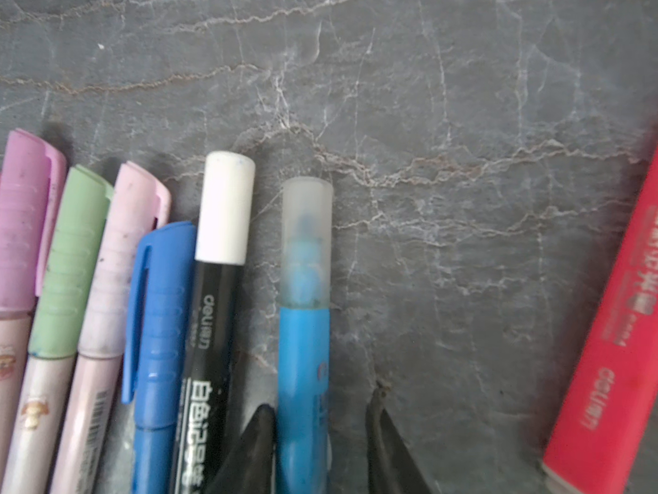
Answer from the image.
I'd like the distance from the camera to the red highlighter @ 656,282. In millimetres, please. No need to be exact. Just the number. 84
Distance from the red highlighter @ 656,282 to the light blue pen @ 303,361, in millimetres? No need to be exact. Just the number. 92
Pixel 493,466 is how far from pixel 336,154, in millimetres? No need to be exact. Just the number. 99
Give me the depth of pixel 493,466. In millimetres, please. No need to be exact. Just the number. 96
Depth of the light blue pen @ 303,361 from the viewer, in millimetres? No need to be exact. Just the number. 87
Between pixel 46,486 and pixel 579,59, how far is it, in millimetres? No need to be exact. Just the number. 214
